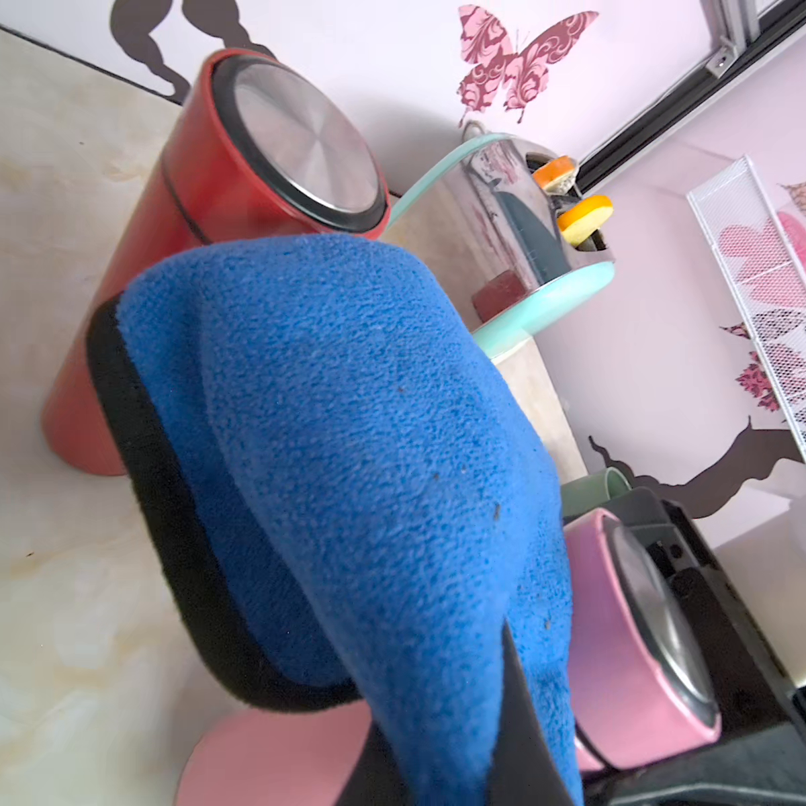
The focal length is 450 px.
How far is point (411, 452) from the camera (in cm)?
8.3
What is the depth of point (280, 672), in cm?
8.8
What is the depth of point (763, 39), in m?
0.609
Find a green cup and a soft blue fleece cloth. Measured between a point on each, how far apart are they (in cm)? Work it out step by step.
Green cup: pixel (599, 485), depth ≈ 54.5 cm
Soft blue fleece cloth: pixel (367, 465), depth ≈ 7.8 cm
Gap in the image plane ≈ 22.2 cm
Depth gap = 54.5 − 7.8 = 46.7 cm
Straight-line distance = √(gap in the image plane² + depth gap²) = √(22.2² + 46.7²) = 51.7 cm
